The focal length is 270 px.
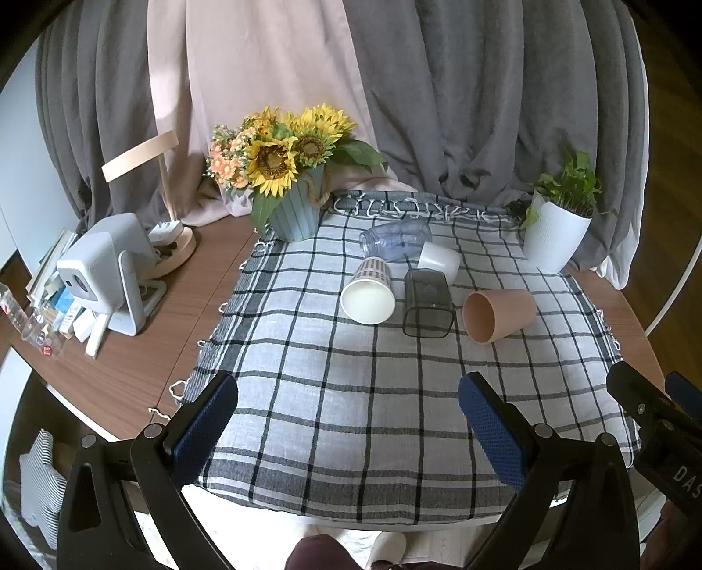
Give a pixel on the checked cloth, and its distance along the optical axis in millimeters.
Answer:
(351,386), 320 millimeters

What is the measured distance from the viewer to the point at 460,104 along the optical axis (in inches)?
16.39

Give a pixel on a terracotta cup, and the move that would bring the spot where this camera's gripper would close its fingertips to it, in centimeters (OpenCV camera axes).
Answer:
(498,315), offset (19.2, -1.2, 17.7)

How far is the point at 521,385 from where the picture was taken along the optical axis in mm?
300

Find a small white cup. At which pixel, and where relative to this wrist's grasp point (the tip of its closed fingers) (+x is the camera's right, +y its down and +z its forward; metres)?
(438,262), offset (0.141, -0.089, 0.269)

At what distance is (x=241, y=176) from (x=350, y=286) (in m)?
0.243

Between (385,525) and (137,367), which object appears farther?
(137,367)

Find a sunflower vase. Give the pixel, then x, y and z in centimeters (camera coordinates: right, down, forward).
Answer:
(291,206), at (-10.5, -17.2, 48.0)

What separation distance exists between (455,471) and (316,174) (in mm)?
498

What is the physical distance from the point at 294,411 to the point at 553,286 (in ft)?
1.720

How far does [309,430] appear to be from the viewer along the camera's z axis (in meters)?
0.280

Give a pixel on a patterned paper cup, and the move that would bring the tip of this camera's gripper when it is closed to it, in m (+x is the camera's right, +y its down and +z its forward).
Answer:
[369, 291], offset (0.029, -0.043, 0.228)

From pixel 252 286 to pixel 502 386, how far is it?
1.391 feet

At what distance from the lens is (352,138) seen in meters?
0.515

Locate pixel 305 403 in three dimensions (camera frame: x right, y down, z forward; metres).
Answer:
(-0.051, 0.127, 0.304)

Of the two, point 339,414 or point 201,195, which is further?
point 201,195

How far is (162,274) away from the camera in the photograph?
0.488 metres

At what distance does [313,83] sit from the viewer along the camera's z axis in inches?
16.89

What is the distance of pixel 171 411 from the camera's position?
288 mm

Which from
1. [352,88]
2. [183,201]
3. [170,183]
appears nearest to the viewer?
[352,88]

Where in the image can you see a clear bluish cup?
(395, 240)

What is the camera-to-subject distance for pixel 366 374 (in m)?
0.331

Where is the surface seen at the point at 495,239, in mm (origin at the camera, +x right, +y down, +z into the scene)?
(341, -135, 548)
